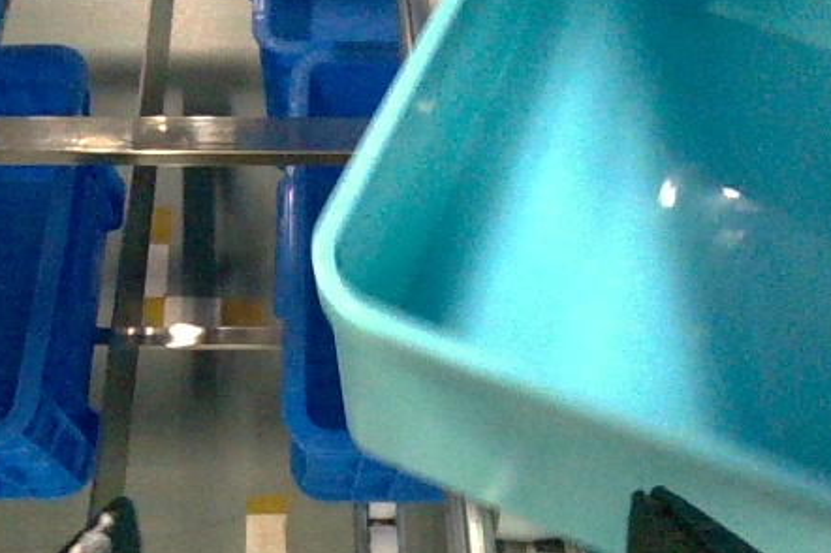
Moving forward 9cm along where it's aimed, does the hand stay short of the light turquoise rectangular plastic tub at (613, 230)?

Yes

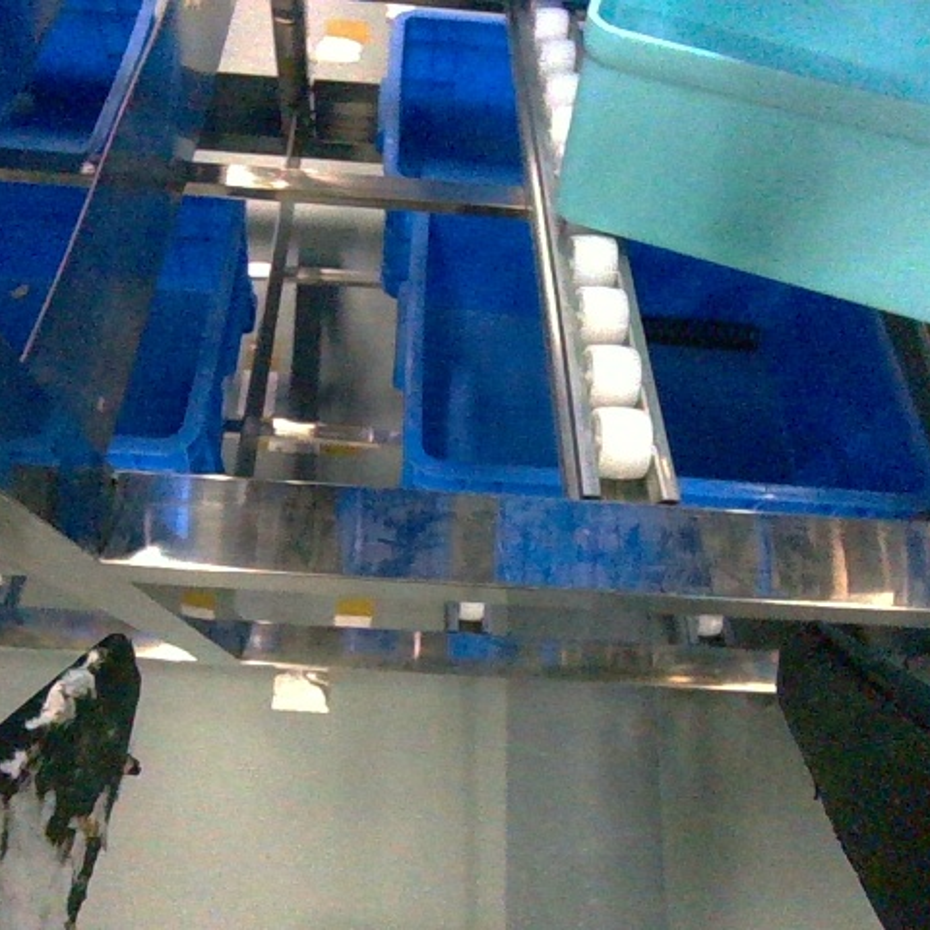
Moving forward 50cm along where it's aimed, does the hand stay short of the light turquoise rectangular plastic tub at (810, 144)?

No

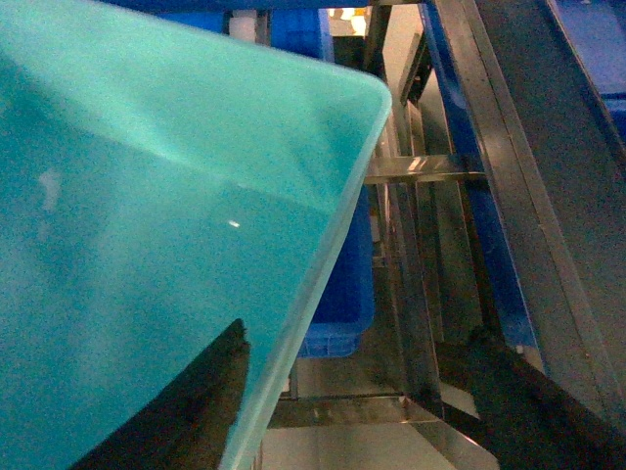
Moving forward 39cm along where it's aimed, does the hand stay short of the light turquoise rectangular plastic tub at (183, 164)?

No

